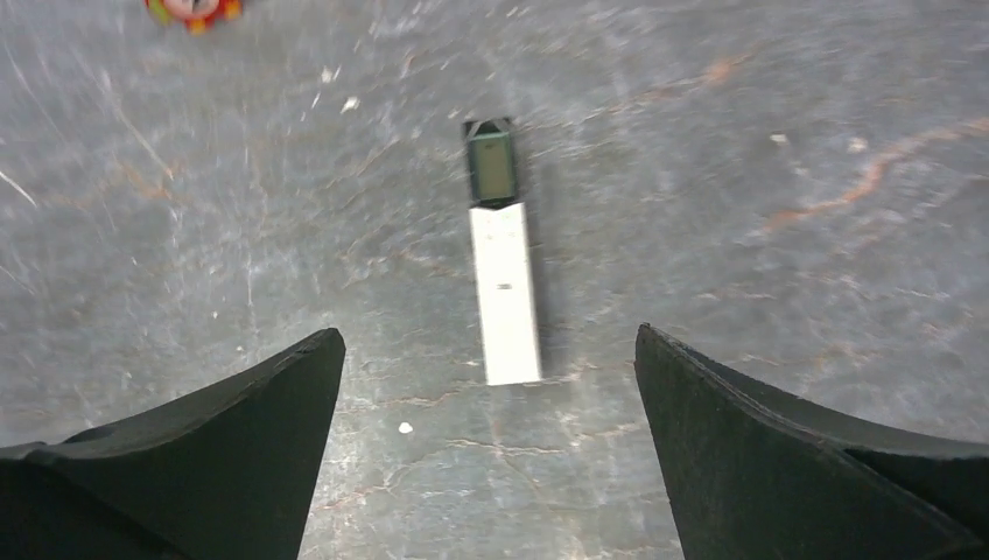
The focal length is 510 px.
forward reach from the gripper tips to the remote control at [504, 281]	9.7 cm
lateral gap from the gripper to the remote control at [504, 281]	right by 0.9 cm
